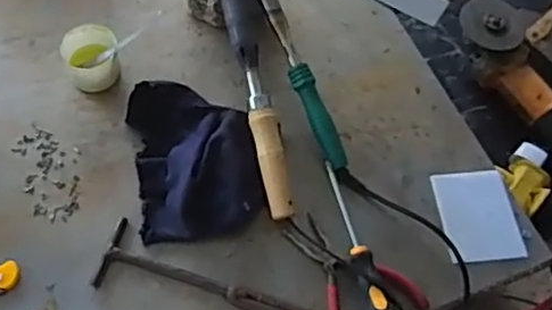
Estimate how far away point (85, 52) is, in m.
0.782
